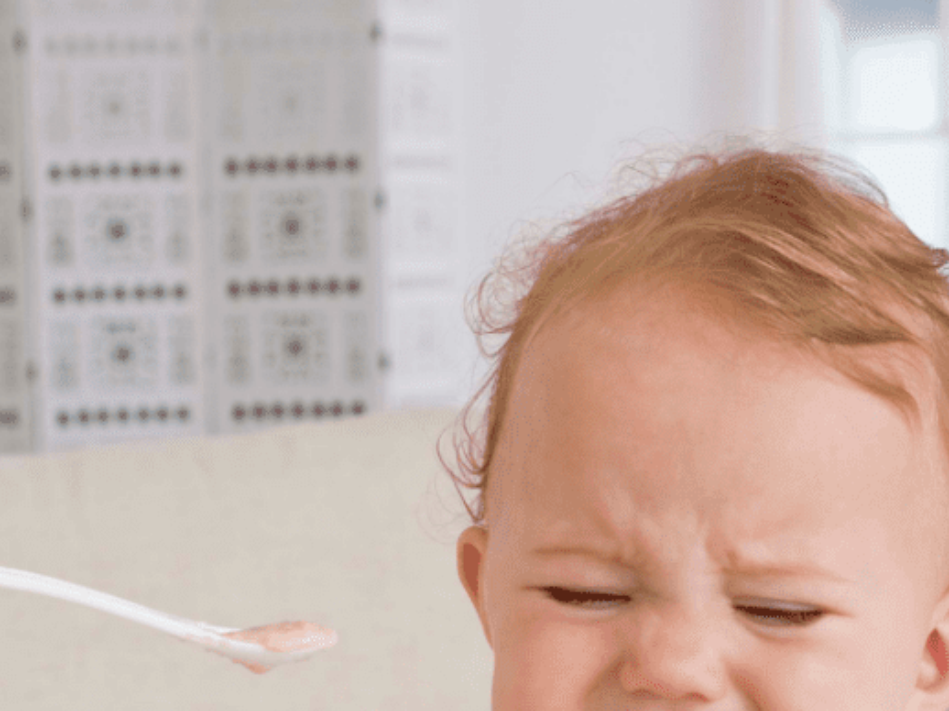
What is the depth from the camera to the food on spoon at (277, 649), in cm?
83.9
